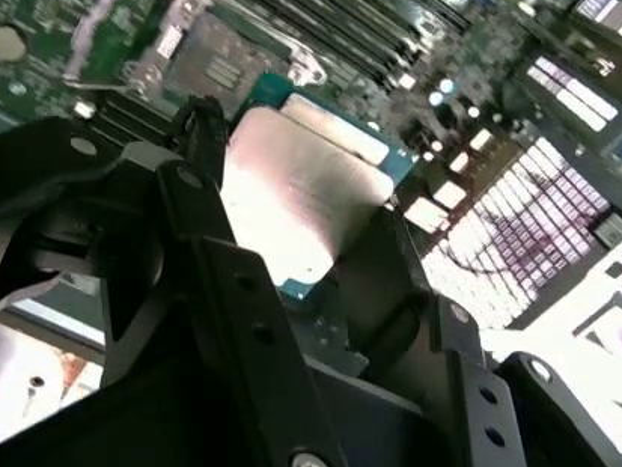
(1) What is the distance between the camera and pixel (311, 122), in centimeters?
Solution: Somewhere near 14.4 centimeters.
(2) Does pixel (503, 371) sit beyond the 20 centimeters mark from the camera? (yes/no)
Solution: no
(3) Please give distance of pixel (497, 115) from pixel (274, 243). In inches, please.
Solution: Estimated: 9.8 inches.
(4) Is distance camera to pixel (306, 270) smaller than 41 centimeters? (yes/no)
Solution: yes
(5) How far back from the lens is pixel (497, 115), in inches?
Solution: It's roughly 14.4 inches from the lens.
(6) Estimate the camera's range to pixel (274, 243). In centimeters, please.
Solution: Roughly 16.0 centimeters from the viewpoint.
